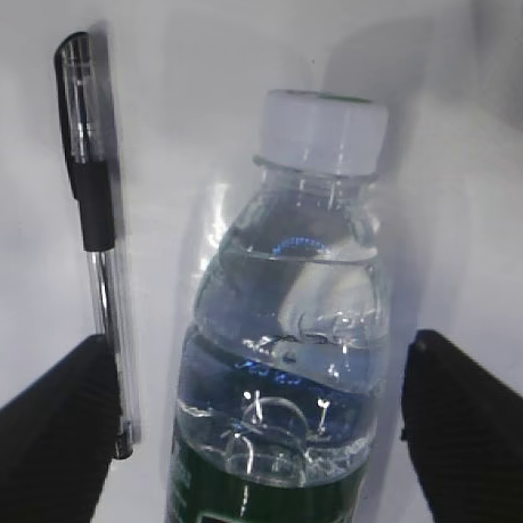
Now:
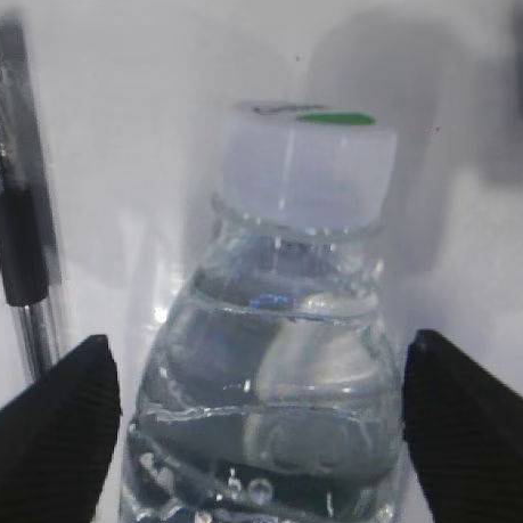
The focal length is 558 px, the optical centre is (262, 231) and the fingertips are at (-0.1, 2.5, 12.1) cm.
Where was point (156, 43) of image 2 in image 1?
[210, 47]
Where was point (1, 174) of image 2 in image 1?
[86, 147]
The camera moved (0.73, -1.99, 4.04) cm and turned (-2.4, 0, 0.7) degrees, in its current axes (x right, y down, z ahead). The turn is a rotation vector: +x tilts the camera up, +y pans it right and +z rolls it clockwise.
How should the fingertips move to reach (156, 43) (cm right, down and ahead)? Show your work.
Match in image 1: (210, 47)
Lens distortion: small
Without the rotation = (210, 47) rotated by (2.4, 0, -0.7) degrees = (207, 21)
Parallax in x = 207 − 156 = 51 px
Pixels from centre = 207 − 262 = -55 px
Depth = (focal length × move right − pixels from centre × move ahead) / parallax = (558 × 0.73 − (-55) × 4.04) / 51 = (407.34 − (-222.2)) / 51 = 629.54 / 51 = 12.3 cm
Right of the camera = (x − centre x) × depth / focal length = (156 − 262) × 12.3 / 558 = -2.3 cm
Down from the camera = (y − centre y) × depth / focal length = (43 − 231) × 12.3 / 558 = -4.1 cm
From the fingertips = (right, down, depth) − fingertips = (-2.3, -4.1, 12.3) − (-0.1, 2.5, 12.1) = (-2.2, -6.6, 0.2) cm
Between the fingers? no
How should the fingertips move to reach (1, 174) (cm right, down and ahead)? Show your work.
Match in image 1: (86, 147)
Lens distortion: small
Without the rotation = (86, 147) rotated by (2.4, 0, -0.7) degrees = (84, 125)
Parallax in x = 84 − 1 = 83 px
Pixels from centre = 84 − 262 = -178 px
Depth = (focal length × move right − pixels from centre × move ahead) / parallax = (558 × 0.73 − (-178) × 4.04) / 83 = (407.34 − (-719.12)) / 83 = 1126.46 / 83 = 13.6 cm
Right of the camera = (x − centre x) × depth / focal length = (1 − 262) × 13.6 / 558 = -6.4 cm
Down from the camera = (y − centre y) × depth / focal length = (174 − 231) × 13.6 / 558 = -1.4 cm
From the fingertips = (right, down, depth) − fingertips = (-6.4, -1.4, 13.6) − (-0.1, 2.5, 12.1) = (-6.3, -3.9, 1.5) cm
Between the fingers? no
